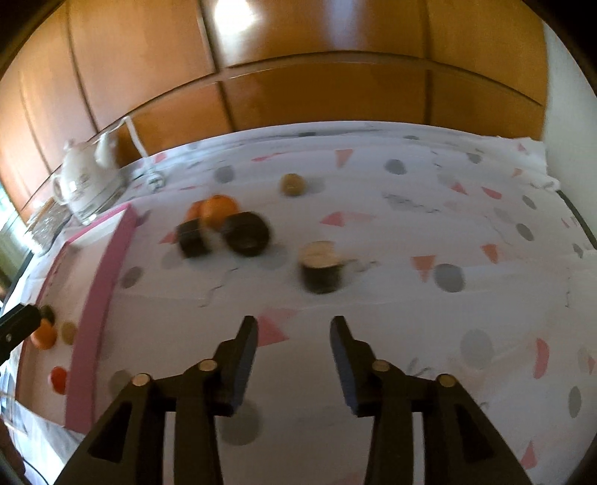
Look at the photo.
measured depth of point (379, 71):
0.281 metres.
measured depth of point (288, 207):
0.244 metres.
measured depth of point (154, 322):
0.164 metres.
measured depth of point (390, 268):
0.173 metres.
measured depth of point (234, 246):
0.192 metres.
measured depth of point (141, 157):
0.432 metres.
